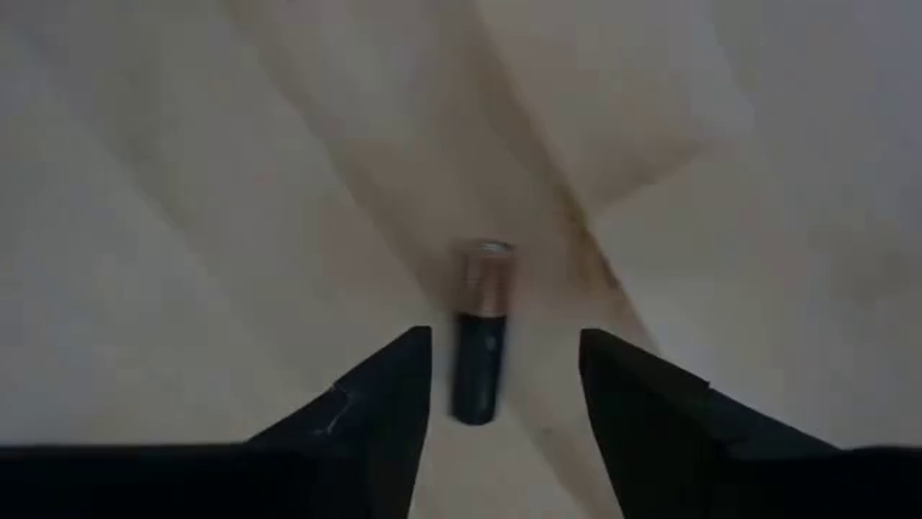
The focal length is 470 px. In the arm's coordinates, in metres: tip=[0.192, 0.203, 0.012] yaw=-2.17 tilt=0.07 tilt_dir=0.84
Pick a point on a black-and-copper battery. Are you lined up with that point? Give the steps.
Black-and-copper battery: pixel (487, 268)
Spot straight below the gripper: (508, 309)
Error right in the image ≈ -0.007 m
Error up in the image ≈ 0.011 m
Image right, in the arm's axes = (cos(yaw), sin(yaw)) = (cos(-2.17), sin(-2.17)) = (-0.564, -0.826)
Image up, in the arm's axes = (-sin(yaw), cos(yaw)) = (0.826, -0.564)
Move = error right × image right + error up × image up = -0.007 × (-0.564, -0.826) + 0.011 × (0.826, -0.564) = (0.013, 0.000) m
Target = tip + move = (0.192, 0.203) + (0.013, 0.000) = (0.205, 0.203) m
Length of the move = √(0.013² + 0.000²) = 0.013 m
Lined up (within 0.02 m)? 0.013 < 0.02, so yes
